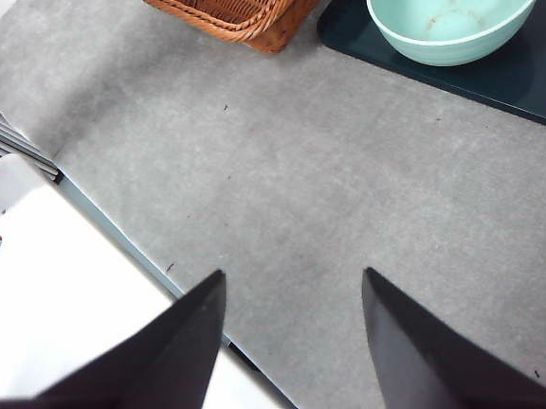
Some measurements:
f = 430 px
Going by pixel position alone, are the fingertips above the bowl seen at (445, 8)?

No.

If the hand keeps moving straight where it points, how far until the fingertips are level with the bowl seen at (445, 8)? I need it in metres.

0.280 metres.

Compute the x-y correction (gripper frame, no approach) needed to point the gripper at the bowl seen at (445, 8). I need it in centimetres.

Right: 12.7 centimetres, up: 7.6 centimetres.

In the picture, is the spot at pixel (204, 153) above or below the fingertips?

Above.

